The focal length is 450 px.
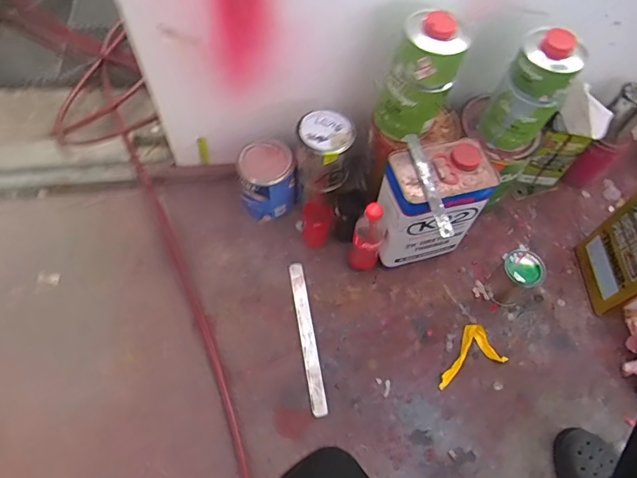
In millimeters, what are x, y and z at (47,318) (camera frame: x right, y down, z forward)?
(-488, 144, 849)

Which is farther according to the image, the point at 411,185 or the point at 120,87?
the point at 120,87

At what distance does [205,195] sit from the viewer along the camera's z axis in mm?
1000

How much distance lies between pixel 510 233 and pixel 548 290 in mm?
149

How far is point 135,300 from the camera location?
0.866 m

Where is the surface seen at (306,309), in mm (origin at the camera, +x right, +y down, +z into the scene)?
(-22, 135, 870)

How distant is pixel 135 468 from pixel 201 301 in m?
0.285

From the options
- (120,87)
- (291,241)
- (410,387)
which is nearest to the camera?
(410,387)

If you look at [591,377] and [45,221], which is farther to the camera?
[45,221]

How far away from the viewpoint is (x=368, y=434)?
77.2 cm

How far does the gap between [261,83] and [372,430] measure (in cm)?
64.7

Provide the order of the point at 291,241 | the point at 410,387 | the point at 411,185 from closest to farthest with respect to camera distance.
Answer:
the point at 411,185 < the point at 410,387 < the point at 291,241

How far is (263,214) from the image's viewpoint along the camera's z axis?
3.079ft

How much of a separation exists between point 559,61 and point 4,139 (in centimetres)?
111.1

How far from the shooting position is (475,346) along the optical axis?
2.765 feet

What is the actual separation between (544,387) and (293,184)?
1.997 feet

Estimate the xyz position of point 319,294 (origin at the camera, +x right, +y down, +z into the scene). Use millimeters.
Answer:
(2, 108, 887)

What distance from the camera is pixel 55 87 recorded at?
110.1 centimetres

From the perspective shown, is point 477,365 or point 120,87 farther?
point 120,87

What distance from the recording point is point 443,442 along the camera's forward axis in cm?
77.4

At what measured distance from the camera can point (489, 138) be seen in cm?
85.2

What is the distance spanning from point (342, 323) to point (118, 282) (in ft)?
1.415

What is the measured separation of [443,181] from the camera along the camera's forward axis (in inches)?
28.47
